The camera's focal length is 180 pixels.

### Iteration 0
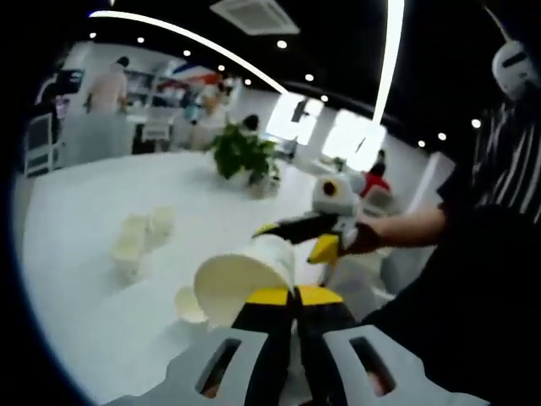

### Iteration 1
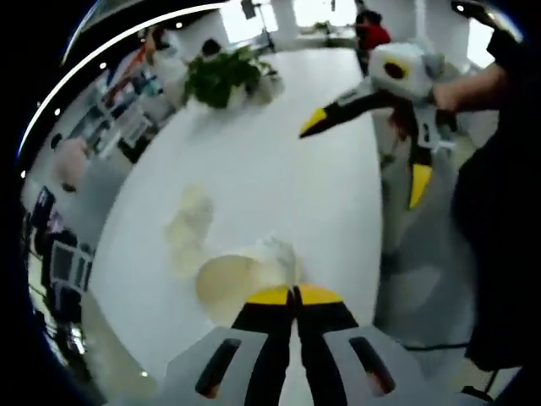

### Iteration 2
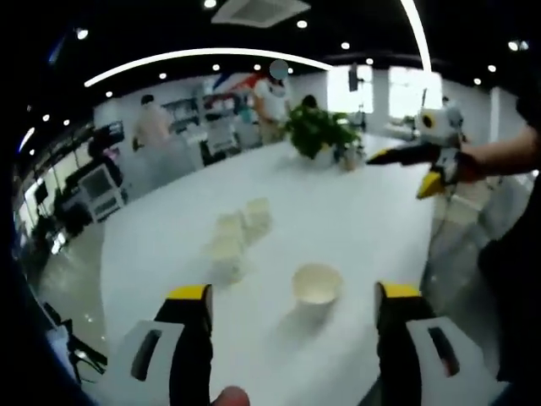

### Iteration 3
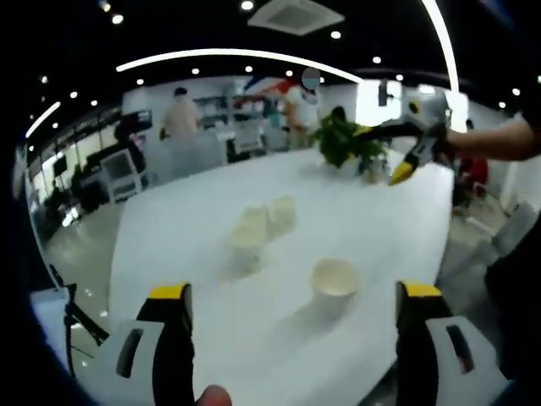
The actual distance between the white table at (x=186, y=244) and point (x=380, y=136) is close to 55.3 cm.
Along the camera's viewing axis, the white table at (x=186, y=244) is 44.2 cm out.
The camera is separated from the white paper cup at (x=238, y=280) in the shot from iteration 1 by 9.5 cm.
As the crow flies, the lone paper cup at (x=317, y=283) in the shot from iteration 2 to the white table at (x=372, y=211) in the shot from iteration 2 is 38.5 cm.
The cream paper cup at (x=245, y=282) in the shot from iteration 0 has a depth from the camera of 9.7 cm.
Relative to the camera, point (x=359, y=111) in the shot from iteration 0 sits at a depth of 450.4 cm.
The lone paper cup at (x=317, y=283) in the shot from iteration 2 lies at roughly 23.8 cm from the camera.
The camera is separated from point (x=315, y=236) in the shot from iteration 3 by 48.3 cm.
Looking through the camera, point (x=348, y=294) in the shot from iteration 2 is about 30.7 cm away.
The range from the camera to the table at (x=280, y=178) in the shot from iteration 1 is 45.1 cm.
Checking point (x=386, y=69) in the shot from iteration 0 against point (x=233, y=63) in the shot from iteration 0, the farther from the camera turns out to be point (x=233, y=63) in the shot from iteration 0.
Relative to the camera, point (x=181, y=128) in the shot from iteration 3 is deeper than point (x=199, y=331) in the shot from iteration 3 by 166.9 cm.
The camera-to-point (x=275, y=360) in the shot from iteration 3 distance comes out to 20.4 cm.
